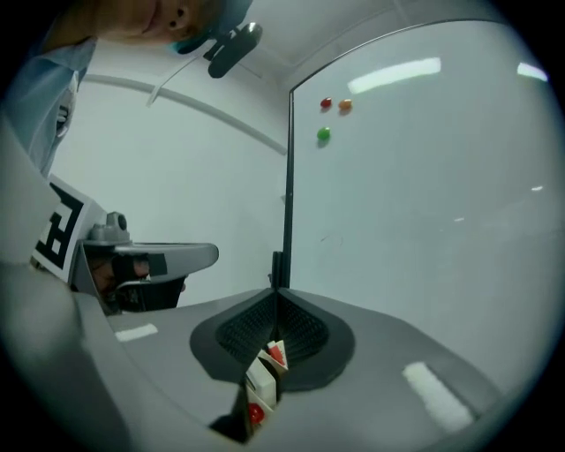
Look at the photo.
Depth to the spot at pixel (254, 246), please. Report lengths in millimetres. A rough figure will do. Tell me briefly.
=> 909 millimetres from the camera.
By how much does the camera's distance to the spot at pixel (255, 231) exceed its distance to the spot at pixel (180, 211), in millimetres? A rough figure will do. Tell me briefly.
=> 292 millimetres behind.
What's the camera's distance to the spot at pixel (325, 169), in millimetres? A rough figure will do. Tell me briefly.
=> Maybe 218 millimetres.
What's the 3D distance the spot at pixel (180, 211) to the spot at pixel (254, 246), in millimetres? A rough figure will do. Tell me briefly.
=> approx 516 millimetres
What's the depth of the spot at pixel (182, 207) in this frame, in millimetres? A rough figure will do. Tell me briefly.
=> Maybe 650 millimetres.
